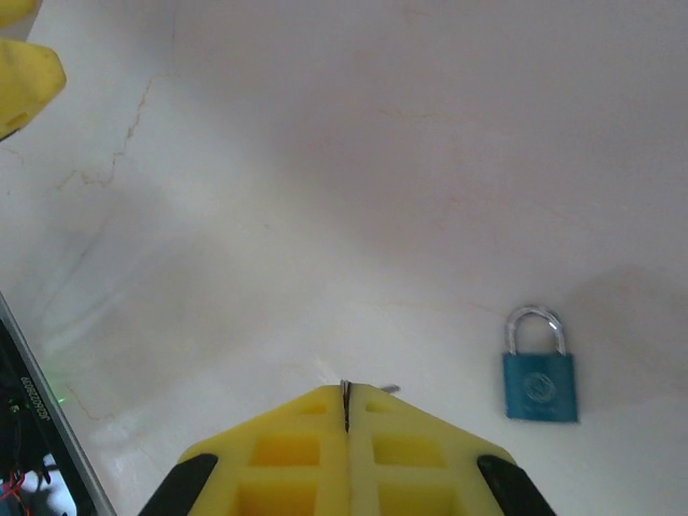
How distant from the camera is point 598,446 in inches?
5.93

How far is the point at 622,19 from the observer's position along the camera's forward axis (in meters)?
0.159

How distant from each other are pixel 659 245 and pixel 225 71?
0.242m

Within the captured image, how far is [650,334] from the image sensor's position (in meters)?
0.146

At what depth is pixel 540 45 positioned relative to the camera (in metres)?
0.173

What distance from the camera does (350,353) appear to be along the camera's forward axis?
200 millimetres

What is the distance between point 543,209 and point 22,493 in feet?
1.294

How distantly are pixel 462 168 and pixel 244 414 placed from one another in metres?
0.168

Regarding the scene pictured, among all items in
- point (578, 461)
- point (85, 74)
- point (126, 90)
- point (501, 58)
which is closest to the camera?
point (578, 461)

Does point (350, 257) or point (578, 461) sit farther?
point (350, 257)

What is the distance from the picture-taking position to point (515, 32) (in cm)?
17.8

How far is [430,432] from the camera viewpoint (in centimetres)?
7.1

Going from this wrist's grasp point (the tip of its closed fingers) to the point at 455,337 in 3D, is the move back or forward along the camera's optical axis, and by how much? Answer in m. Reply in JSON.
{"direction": "forward", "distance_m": 0.084}

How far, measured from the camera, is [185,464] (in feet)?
0.200

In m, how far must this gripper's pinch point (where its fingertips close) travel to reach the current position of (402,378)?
0.099

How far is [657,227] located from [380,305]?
0.363 ft

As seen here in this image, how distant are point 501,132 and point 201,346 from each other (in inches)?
7.68

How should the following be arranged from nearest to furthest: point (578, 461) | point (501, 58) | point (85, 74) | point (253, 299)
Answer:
1. point (578, 461)
2. point (501, 58)
3. point (253, 299)
4. point (85, 74)

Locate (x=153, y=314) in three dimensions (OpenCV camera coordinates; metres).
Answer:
(-0.121, 0.036, 0.269)

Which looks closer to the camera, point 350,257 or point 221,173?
point 350,257

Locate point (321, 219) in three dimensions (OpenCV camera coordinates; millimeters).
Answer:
(-10, -19, 215)

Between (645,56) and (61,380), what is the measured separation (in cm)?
39.2

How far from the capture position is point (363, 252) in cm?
20.2

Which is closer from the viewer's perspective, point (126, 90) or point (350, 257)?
point (350, 257)

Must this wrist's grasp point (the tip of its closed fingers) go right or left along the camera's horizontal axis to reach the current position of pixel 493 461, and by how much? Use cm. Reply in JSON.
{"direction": "right", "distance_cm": 2.1}

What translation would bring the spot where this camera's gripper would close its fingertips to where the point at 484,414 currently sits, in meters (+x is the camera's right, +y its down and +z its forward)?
(0.056, 0.030, 0.076)

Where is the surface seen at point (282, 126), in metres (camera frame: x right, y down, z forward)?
(-0.033, -0.073, 0.233)
